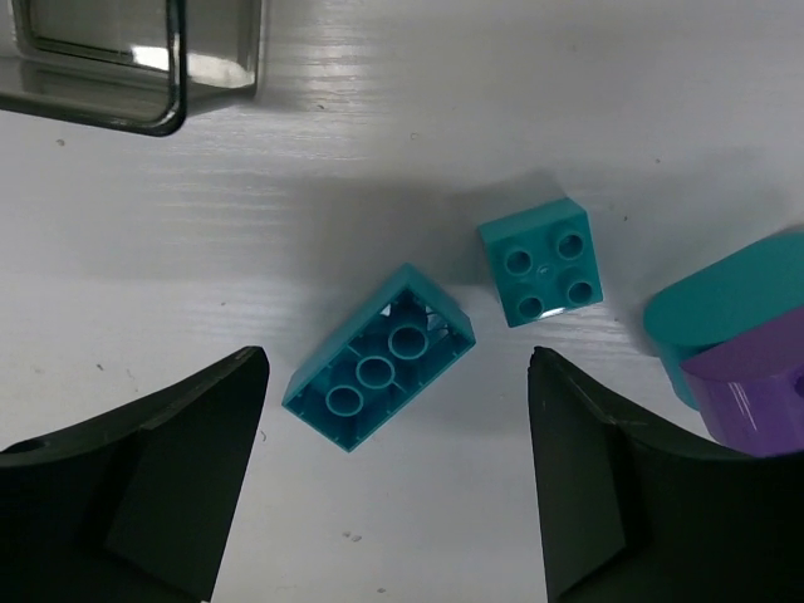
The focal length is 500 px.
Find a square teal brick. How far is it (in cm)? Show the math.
Pixel: (540, 261)
Edge pixels: (529, 209), (559, 311)
Apparent size = sqrt((559 - 529)^2 + (311 - 209)^2) = 106 px
Physical size: about 3.5 cm
Distance = focal length * physical size / apparent size = 500 * 3.5 / 106 = 16.5 cm
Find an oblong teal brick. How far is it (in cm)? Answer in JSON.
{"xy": [374, 377], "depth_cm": 16.6}
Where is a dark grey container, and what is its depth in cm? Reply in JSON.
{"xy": [138, 57], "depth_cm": 14.4}
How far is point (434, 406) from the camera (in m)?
0.197
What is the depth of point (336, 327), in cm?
18.3
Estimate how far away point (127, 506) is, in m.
0.079
